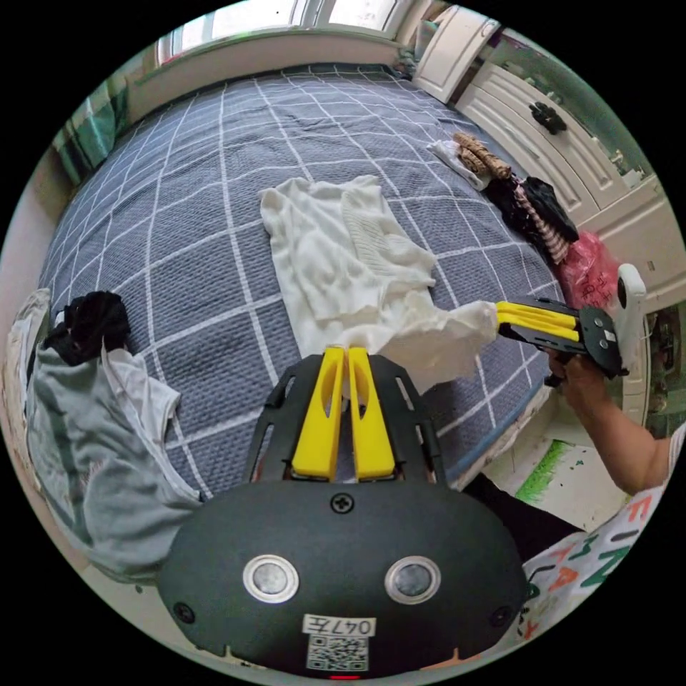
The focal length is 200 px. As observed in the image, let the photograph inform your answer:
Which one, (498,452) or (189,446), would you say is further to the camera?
(498,452)

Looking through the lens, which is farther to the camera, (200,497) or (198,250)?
(198,250)

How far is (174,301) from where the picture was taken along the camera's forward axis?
0.782 feet

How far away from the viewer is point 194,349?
23.7cm

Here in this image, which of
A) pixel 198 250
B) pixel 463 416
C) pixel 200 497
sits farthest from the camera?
pixel 463 416

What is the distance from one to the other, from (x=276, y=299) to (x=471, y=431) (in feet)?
1.339

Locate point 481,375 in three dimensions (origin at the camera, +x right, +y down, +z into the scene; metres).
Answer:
(0.263, 0.053, 0.334)

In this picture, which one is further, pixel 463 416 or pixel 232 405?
pixel 463 416

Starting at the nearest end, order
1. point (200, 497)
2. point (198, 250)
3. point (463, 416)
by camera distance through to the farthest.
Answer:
point (200, 497)
point (198, 250)
point (463, 416)

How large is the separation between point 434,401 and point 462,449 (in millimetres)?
121

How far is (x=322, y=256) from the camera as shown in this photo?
0.887 ft

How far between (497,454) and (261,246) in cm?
63.2

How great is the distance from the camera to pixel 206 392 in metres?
0.236

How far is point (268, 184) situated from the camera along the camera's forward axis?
11.50 inches

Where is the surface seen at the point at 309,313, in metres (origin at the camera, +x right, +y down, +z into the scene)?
(-0.051, -0.049, 0.277)

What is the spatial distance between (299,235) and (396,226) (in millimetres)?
172

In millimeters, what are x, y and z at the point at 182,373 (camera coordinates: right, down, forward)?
(-238, 37, 232)

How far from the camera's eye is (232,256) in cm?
26.7

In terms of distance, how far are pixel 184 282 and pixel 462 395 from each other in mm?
508

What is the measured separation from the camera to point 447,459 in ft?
0.954

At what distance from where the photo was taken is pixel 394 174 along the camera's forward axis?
358 millimetres

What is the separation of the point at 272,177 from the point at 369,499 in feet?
1.579

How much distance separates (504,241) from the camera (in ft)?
1.312
